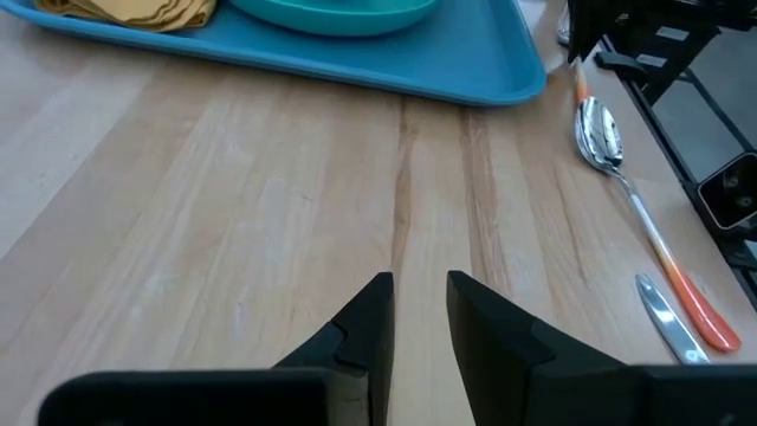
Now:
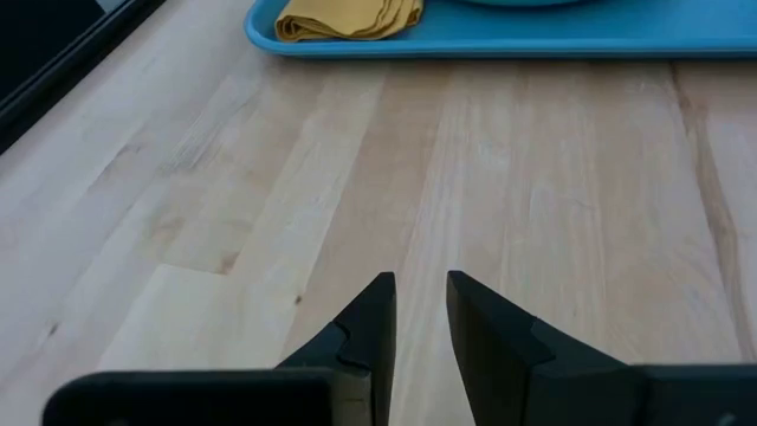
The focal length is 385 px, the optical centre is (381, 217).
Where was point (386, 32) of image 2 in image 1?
[166, 27]
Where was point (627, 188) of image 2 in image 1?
[344, 187]
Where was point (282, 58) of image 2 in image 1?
[38, 29]
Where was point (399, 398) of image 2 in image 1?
[82, 365]
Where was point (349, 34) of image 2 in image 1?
[124, 21]
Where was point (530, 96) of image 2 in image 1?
[289, 106]
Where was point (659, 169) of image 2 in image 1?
[372, 174]
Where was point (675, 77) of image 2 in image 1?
[403, 108]
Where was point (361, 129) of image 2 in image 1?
[116, 113]
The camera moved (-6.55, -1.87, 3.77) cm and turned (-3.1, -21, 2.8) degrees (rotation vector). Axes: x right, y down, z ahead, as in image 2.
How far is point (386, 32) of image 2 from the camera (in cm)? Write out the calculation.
In image 1: (166, 27)
Lens distortion: small
With the camera's turn undone = (166, 27) rotated by (3.1, 21, -2.8) degrees = (314, 32)
Shift in x = 314 - 386 = -72 px
Pixels from centre = 314 - 381 = -67 px
Depth = (focal length × move right - pixels from centre × move ahead) / shift = (385 × (-6.55) - (-67) × 3.77) / (-72) = (-2521.75 - (-252.59)) / (-72) = -2269.16 / (-72) = 31.5 cm
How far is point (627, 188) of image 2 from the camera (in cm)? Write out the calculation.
In image 1: (344, 187)
Lens distortion: small
With the camera's turn undone = (344, 187) rotated by (3.1, 21, -2.8) degrees = (486, 163)
Shift in x = 486 - 627 = -141 px
Pixels from centre = 486 - 381 = 105 px
Depth = (focal length × move right - pixels from centre × move ahead) / shift = (385 × (-6.55) - 105 × 3.77) / (-141) = (-2521.75 - 395.85) / (-141) = -2917.6 / (-141) = 20.7 cm
